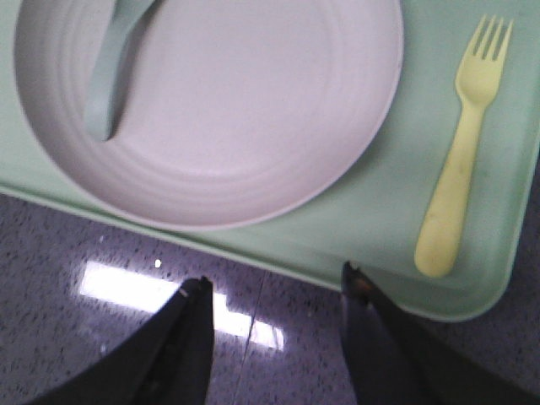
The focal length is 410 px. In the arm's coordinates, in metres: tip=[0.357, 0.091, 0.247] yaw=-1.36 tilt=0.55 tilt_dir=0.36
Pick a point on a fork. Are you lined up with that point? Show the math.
Fork: at (481, 67)
Going straight down, the gripper lands at: (298, 285)
Error right in the image ≈ 0.115 m
Error up in the image ≈ 0.128 m
Image right, in the arm's axes = (cos(yaw), sin(yaw)) = (cos(-1.36), sin(-1.36)) = (0.209, -0.978)
Image up, in the arm's axes = (-sin(yaw), cos(yaw)) = (0.978, 0.209)
Move = error right × image right + error up × image up = 0.115 × (0.209, -0.978) + 0.128 × (0.978, 0.209) = (0.149, -0.086) m
Goal = tip + move = (0.357, 0.091) + (0.149, -0.086) = (0.506, 0.005) m
Distance to move = √(0.149² + (-0.086)²) = 0.172 m
Lined up (within 0.02 m)? 0.172 ≥ 0.02, so no
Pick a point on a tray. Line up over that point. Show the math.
Tray: at (364, 221)
Going straight down, the gripper lands at: (298, 285)
Error right in the image ≈ 0.041 m
Error up in the image ≈ 0.036 m
Image right, in the arm's axes = (cos(yaw), sin(yaw)) = (cos(-1.36), sin(-1.36)) = (0.209, -0.978)
Image up, in the arm's axes = (-sin(yaw), cos(yaw)) = (0.978, 0.209)
Move = error right × image right + error up × image up = 0.041 × (0.209, -0.978) + 0.036 × (0.978, 0.209) = (0.044, -0.033) m
Goal = tip + move = (0.357, 0.091) + (0.044, -0.033) = (0.401, 0.058) m
Distance to move = √(0.044² + (-0.033)²) = 0.055 m
Lined up already (within 0.02 m)? 0.055 ≥ 0.02, so no
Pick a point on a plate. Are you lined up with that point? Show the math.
Plate: at (257, 99)
Going straight down, the gripper lands at: (298, 285)
Error right in the image ≈ -0.021 m
Error up in the image ≈ 0.116 m
Image right, in the arm's axes = (cos(yaw), sin(yaw)) = (cos(-1.36), sin(-1.36)) = (0.209, -0.978)
Image up, in the arm's axes = (-sin(yaw), cos(yaw)) = (0.978, 0.209)
Move = error right × image right + error up × image up = -0.021 × (0.209, -0.978) + 0.116 × (0.978, 0.209) = (0.109, 0.045) m
Goal = tip + move = (0.357, 0.091) + (0.109, 0.045) = (0.466, 0.136) m
Distance to move = √(0.109² + 0.045²) = 0.118 m
Lined up (within 0.02 m)? 0.118 ≥ 0.02, so no
